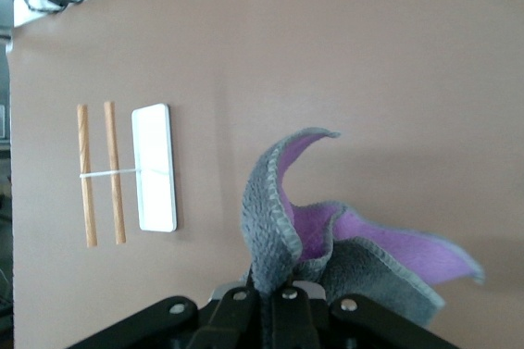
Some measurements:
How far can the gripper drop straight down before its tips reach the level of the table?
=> I'd estimate 0.310 m.
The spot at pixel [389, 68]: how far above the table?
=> Its height is 0.000 m.
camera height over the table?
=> It's 0.442 m up.
